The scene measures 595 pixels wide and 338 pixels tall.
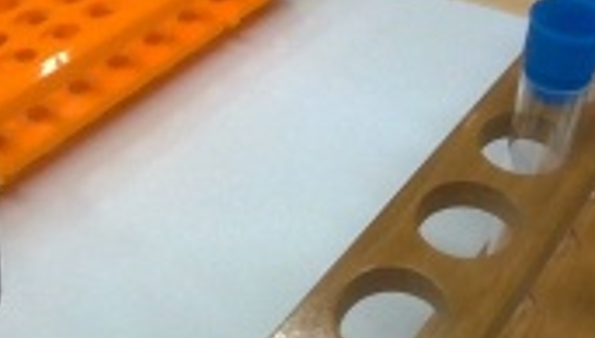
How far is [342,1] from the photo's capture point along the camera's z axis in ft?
1.304

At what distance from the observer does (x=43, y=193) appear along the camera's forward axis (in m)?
0.315

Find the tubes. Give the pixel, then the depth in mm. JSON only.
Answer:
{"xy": [593, 36], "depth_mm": 149}

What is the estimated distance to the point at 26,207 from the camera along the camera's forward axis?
31.1 centimetres

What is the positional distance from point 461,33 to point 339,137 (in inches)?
3.63

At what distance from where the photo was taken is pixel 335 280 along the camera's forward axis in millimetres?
161

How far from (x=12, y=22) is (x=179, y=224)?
0.122m

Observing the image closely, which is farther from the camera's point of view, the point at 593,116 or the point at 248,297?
the point at 248,297

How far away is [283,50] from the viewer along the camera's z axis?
37.2 centimetres

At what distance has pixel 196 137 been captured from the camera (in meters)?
0.331

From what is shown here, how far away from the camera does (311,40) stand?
0.376 m

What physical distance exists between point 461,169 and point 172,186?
15.9 centimetres

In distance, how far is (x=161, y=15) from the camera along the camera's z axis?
332 mm

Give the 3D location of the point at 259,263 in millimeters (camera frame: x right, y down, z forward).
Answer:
(-14, 34, 277)

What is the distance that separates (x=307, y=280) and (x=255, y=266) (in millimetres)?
20

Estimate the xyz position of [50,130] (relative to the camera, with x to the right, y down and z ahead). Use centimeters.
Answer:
(-10.4, -1.6, 31.5)

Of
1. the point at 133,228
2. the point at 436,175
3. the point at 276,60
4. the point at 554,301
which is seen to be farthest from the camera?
the point at 276,60

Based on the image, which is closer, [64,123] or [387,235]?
[387,235]
